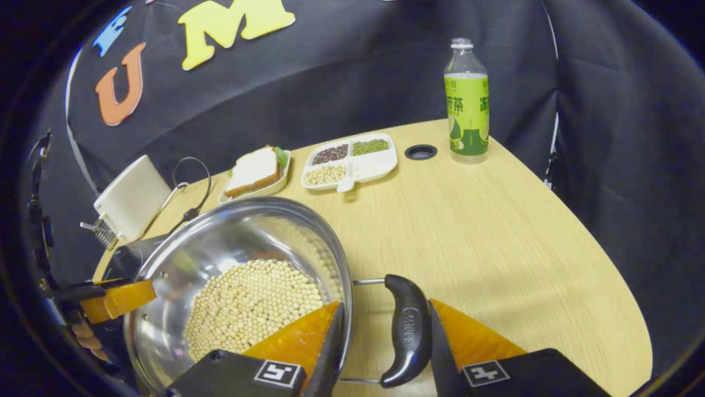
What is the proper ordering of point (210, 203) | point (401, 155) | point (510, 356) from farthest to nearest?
point (210, 203) > point (401, 155) > point (510, 356)

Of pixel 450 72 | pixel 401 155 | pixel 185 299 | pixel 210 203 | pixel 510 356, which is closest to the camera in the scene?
pixel 510 356

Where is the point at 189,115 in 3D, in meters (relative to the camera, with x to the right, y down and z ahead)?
(-0.507, -0.290, 0.581)

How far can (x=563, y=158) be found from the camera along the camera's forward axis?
22.16 inches

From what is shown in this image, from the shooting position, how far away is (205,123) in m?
0.604

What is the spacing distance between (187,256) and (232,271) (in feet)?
0.222

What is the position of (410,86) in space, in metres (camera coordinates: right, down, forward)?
(0.147, -0.343, 0.576)

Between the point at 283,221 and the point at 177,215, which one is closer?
the point at 283,221

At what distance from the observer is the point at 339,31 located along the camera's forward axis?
1.578 feet

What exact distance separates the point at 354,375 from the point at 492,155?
1.240ft

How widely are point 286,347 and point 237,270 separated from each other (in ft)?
0.606

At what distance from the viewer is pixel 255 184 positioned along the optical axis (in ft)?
1.326

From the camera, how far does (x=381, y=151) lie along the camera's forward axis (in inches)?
16.03

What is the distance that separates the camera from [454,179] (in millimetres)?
313

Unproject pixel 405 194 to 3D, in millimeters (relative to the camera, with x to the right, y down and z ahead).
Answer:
(70, -6, 315)

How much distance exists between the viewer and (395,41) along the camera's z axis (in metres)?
0.496

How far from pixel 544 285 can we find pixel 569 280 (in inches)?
1.12

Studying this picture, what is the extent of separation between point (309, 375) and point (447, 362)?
0.054 metres

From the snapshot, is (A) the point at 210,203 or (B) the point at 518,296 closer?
(B) the point at 518,296

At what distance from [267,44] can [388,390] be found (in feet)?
2.521

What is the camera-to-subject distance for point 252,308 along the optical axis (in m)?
0.195

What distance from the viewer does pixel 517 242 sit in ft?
0.640
